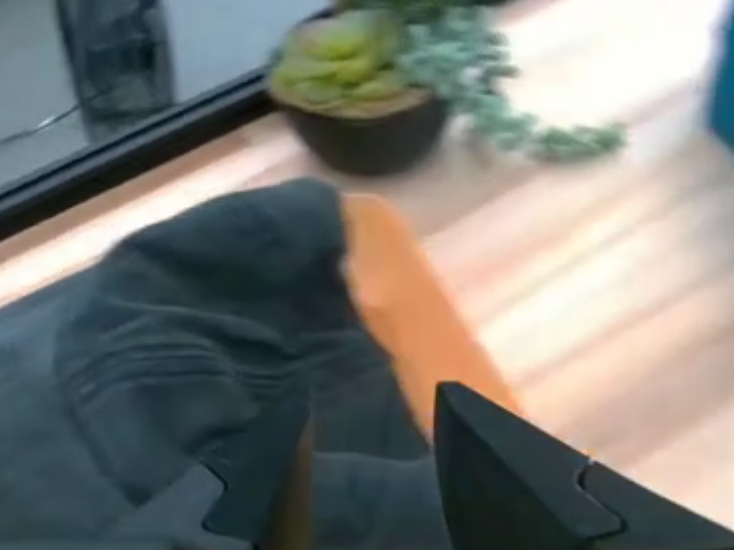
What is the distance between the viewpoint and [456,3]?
322 mm

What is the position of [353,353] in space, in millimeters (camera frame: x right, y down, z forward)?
(-6, 32, 264)

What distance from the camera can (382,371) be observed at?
25.6 cm

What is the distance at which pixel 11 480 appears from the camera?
180 millimetres

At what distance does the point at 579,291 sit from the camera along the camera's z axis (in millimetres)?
319

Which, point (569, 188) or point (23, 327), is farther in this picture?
point (569, 188)

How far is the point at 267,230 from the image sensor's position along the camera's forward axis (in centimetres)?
24.8

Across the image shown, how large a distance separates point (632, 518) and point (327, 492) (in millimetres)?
125

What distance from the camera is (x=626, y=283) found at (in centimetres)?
32.0

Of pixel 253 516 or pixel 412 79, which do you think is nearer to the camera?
pixel 253 516

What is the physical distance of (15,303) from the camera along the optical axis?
225mm

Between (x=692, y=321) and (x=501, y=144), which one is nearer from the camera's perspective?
(x=692, y=321)

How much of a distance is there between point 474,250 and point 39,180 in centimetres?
24.8

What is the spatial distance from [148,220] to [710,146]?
310 millimetres

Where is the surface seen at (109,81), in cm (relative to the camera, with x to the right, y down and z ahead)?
(-53.7, -40.3, 133.6)

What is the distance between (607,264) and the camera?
1.071ft

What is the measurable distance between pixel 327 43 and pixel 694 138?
0.208 meters
